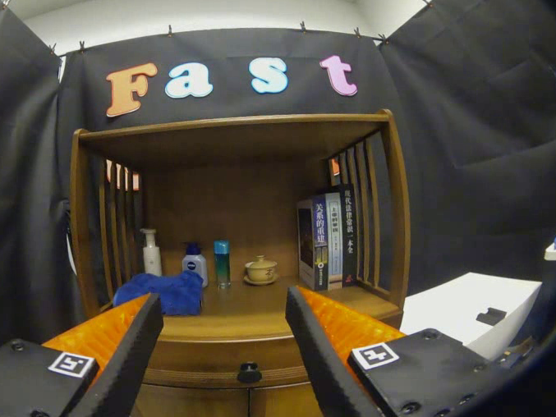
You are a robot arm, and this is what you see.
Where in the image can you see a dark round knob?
(x=250, y=372)
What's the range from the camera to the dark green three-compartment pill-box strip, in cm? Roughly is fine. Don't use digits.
Not in frame.
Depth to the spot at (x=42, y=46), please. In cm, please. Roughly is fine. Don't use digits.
Eighty-one centimetres.
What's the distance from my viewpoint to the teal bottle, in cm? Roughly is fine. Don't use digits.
Sixty-eight centimetres.
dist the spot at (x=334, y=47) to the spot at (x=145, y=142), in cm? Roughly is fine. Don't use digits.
One hundred fifty-six centimetres.
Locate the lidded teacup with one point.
(x=261, y=270)
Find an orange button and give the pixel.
No orange button in view.
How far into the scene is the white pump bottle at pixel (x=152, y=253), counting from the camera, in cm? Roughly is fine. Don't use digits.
Sixty-four centimetres.
